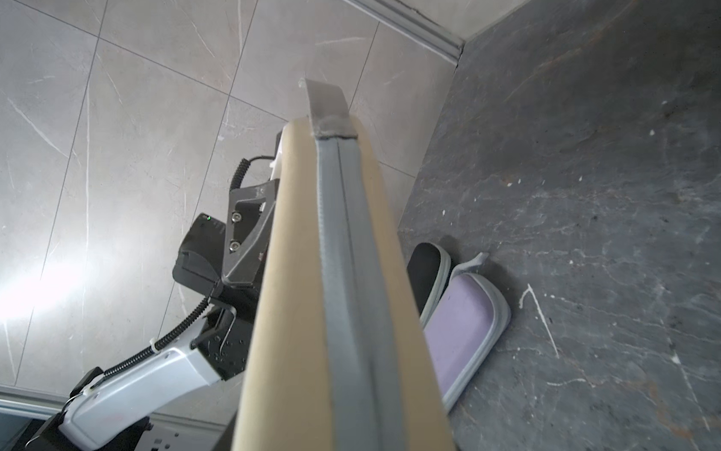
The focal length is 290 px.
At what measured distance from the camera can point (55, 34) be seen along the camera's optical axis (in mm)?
492

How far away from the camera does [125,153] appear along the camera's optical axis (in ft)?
1.808

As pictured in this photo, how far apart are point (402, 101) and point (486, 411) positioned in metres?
0.580

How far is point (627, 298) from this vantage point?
9.28 inches

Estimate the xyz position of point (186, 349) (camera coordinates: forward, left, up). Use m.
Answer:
(0.289, 0.182, -0.120)

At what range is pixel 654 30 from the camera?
27.4cm

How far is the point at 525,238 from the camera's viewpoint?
0.334 meters

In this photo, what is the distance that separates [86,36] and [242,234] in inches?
24.72

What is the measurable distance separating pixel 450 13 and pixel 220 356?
2.181 ft

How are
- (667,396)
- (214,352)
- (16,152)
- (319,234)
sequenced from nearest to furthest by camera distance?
(319,234) → (667,396) → (214,352) → (16,152)

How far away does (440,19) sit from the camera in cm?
59.8

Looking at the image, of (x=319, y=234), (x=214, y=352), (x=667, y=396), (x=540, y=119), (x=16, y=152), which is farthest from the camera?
(x=16, y=152)

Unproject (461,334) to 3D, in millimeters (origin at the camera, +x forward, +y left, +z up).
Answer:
(325, -109, -111)

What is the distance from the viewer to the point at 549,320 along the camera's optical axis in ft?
0.930

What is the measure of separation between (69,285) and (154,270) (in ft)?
0.547

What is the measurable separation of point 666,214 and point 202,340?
1.342 feet

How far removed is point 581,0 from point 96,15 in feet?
2.590

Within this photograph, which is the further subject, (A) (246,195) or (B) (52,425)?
(B) (52,425)

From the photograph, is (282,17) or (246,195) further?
(282,17)

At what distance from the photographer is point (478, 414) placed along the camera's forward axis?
0.324 m

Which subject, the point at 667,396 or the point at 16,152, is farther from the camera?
the point at 16,152

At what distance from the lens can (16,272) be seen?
53.6 cm

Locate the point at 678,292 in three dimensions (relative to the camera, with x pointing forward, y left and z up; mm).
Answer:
(211, -214, -42)
